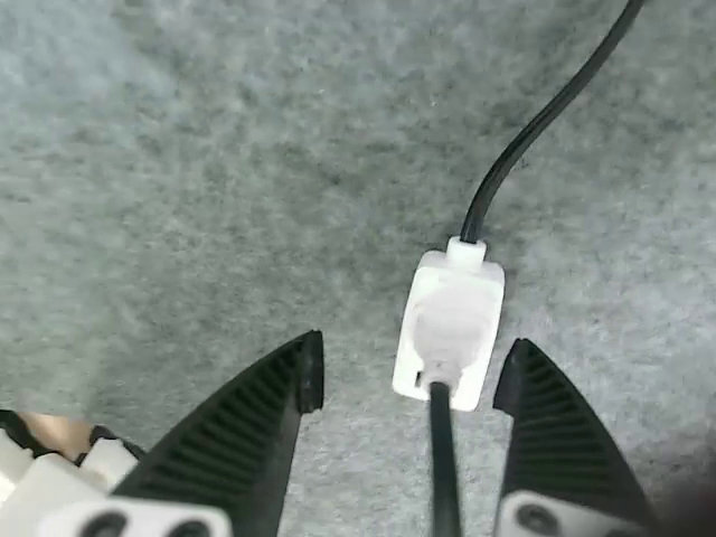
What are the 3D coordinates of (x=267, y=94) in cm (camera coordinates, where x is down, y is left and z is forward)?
(-5.1, 2.6, 15.4)

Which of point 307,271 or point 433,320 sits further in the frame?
point 307,271

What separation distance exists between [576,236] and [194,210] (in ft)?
0.426

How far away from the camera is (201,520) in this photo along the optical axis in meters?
0.074

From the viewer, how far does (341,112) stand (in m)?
0.155

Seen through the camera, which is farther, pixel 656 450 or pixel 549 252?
pixel 656 450

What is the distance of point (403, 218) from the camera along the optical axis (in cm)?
17.1

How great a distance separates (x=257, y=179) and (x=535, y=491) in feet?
0.403

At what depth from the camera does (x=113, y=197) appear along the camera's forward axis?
172mm

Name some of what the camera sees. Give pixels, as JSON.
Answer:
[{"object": "dark cord", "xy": [440, 460]}]

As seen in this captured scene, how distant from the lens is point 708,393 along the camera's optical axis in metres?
0.203

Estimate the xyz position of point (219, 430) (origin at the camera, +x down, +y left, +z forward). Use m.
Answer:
(0.031, 0.025, 0.095)

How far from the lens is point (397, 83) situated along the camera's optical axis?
15.0 centimetres

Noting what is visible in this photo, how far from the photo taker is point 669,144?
15.5 cm

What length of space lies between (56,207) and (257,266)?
0.071 metres

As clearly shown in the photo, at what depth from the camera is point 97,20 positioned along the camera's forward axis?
146mm

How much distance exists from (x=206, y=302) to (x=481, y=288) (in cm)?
10.1

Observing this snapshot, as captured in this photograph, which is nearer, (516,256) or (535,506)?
(535,506)
